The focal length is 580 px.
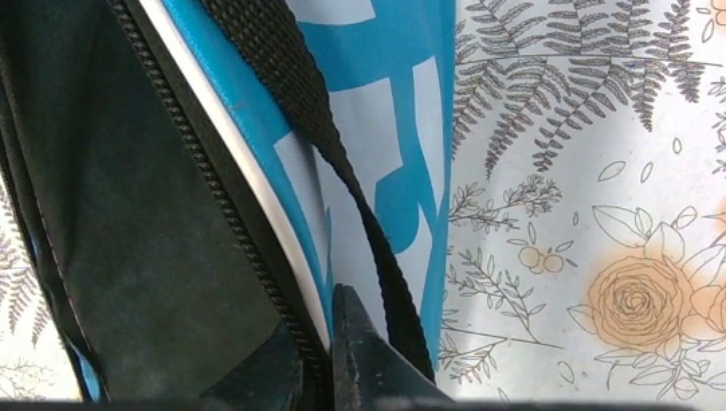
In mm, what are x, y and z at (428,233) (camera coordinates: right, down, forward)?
(22, 9, 196)

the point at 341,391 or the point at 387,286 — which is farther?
the point at 387,286

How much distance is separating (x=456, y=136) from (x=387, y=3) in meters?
0.109

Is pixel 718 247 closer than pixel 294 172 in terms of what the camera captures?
No

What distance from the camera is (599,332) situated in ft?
0.844

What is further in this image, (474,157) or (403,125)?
(474,157)

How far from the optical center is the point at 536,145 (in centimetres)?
25.8

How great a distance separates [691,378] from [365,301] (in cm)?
17.8

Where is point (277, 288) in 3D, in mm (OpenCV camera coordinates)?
(-15, 15, 102)

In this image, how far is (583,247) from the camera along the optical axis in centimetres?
25.6

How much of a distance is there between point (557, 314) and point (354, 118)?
155 mm

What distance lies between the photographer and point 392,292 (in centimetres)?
15.8

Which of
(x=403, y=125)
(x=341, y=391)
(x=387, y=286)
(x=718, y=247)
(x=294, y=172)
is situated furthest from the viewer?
(x=718, y=247)

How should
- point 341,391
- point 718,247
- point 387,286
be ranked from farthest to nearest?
point 718,247 > point 387,286 > point 341,391

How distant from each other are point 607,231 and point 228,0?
20.5 centimetres

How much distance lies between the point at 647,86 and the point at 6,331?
1.228ft

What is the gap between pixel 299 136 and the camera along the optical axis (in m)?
0.117

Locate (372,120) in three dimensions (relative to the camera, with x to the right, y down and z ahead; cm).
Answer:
(0.2, -2.3, 16.3)

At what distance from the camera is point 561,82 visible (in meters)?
0.253

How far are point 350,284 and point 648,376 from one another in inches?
6.98

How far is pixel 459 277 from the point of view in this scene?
271 millimetres

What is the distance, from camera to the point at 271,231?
99 mm

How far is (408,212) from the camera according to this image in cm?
18.1
